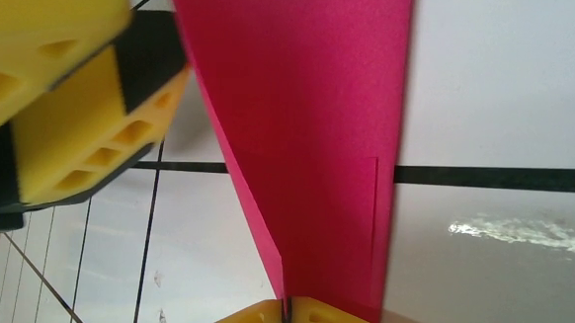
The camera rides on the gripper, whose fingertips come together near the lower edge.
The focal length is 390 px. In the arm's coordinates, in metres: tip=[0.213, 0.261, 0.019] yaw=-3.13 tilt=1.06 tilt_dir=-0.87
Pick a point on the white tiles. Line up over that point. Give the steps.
White tiles: at (517, 232)
Where the gripper would land: (321, 318)
Gap right in the image ≈ 0.048 m
Gap up in the image ≈ 0.016 m
Image right, in the arm's axes = (cos(yaw), sin(yaw)) = (cos(-3.13), sin(-3.13)) = (-1.000, -0.012)
Image up, in the arm's axes = (-sin(yaw), cos(yaw)) = (0.012, -1.000)
Move = gap right × image right + gap up × image up = 0.048 × (-1.000, -0.012) + 0.016 × (0.012, -1.000) = (-0.048, -0.017) m
Goal = tip + move = (0.213, 0.261) + (-0.048, -0.017) = (0.165, 0.244) m
Distance to move = √((-0.048)² + (-0.017)²) = 0.051 m
Lined up already (within 0.02 m)? 0.051 ≥ 0.02, so no
